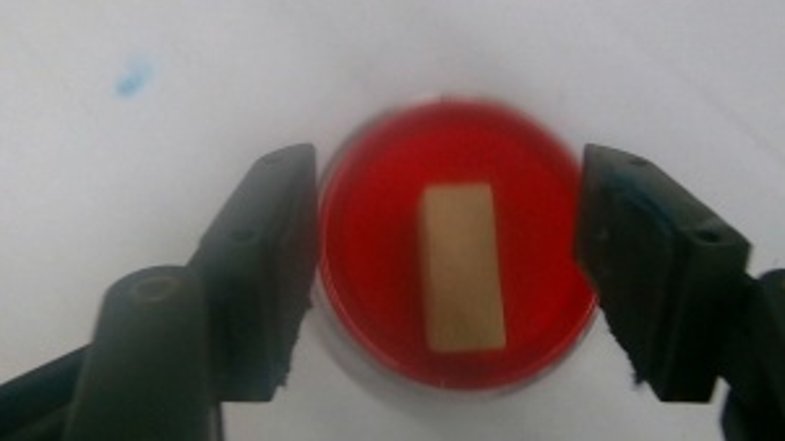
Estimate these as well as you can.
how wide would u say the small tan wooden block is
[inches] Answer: 0.7 inches
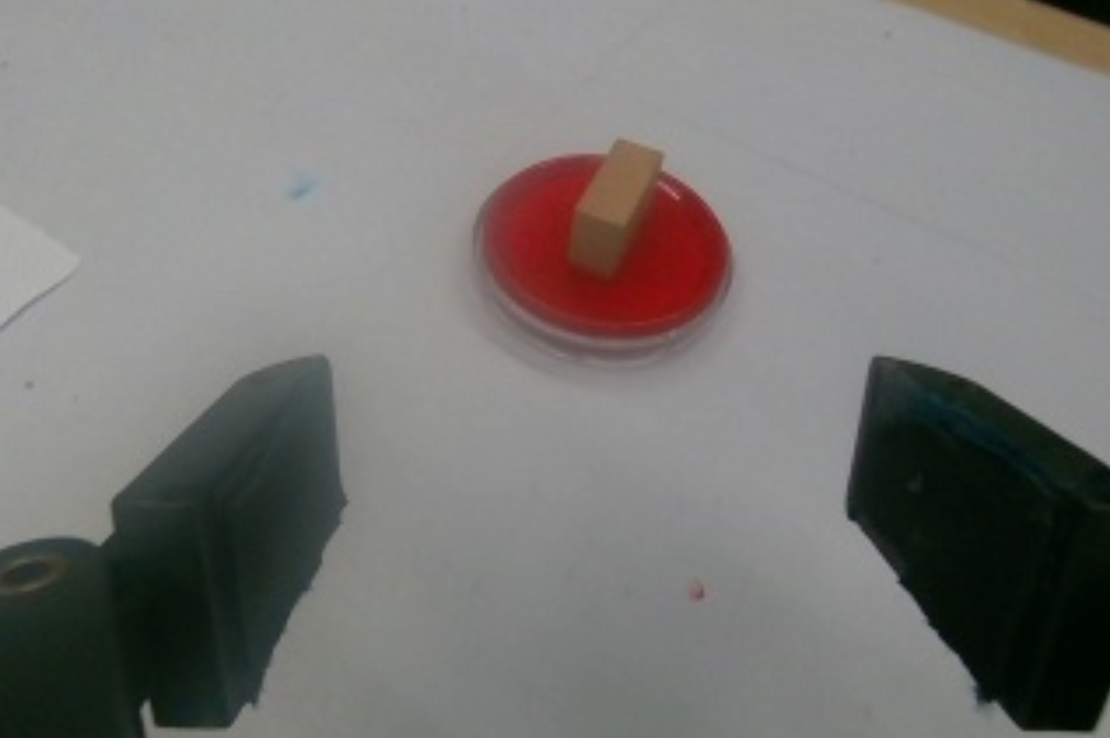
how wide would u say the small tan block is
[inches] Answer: 0.7 inches
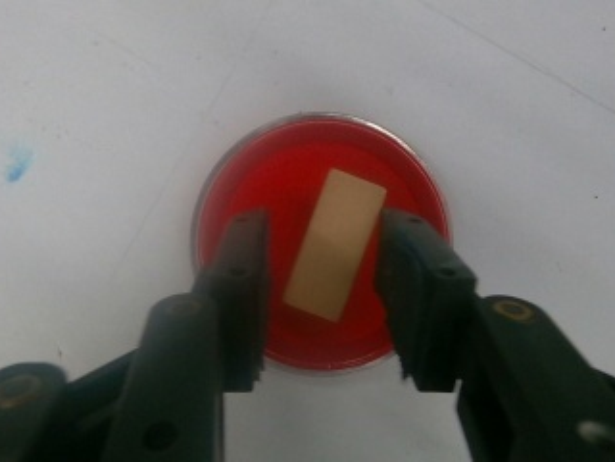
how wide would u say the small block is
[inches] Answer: 0.6 inches
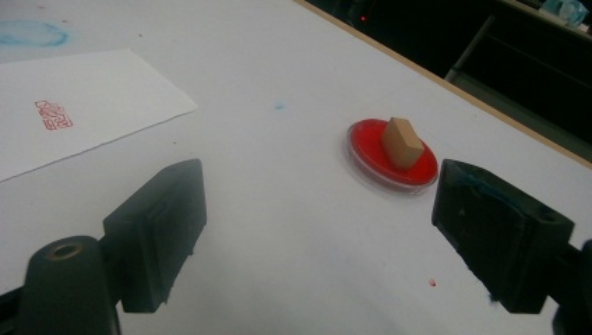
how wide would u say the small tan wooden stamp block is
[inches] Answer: 1.0 inches
